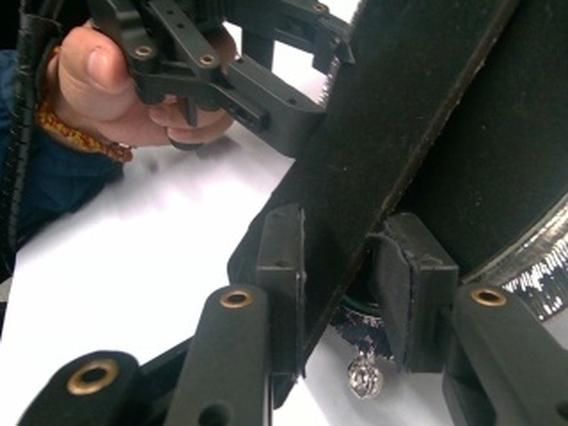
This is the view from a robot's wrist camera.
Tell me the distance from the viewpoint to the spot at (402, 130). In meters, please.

0.111

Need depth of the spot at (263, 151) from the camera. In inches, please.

9.4

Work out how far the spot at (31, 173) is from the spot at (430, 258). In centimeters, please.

27.2

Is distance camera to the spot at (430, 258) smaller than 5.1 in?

yep

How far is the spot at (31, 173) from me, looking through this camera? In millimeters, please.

260

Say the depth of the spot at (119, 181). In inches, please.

11.5

